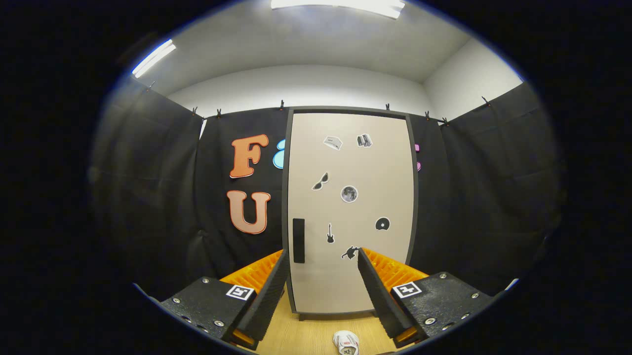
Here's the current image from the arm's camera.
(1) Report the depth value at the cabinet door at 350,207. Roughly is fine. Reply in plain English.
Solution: Relative to the camera, the cabinet door at 350,207 sits at a depth of 15 inches.
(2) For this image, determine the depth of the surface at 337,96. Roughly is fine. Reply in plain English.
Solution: The distance between the lens and the surface at 337,96 is 51 inches.
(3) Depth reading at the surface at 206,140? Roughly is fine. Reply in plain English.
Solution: The depth of the surface at 206,140 is 40 inches.
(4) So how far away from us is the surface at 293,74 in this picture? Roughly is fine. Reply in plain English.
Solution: The surface at 293,74 is at a depth of 52 inches.
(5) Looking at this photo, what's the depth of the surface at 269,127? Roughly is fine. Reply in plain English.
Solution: The distance from the camera to the surface at 269,127 is 39 inches.
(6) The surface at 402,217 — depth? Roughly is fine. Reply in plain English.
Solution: From the lens, the surface at 402,217 is about 15 inches away.
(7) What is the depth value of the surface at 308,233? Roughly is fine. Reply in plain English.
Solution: Looking through the camera, the surface at 308,233 is about 15 inches away.
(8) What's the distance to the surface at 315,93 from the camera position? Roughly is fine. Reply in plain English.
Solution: The surface at 315,93 lies at roughly 51 inches from the camera.
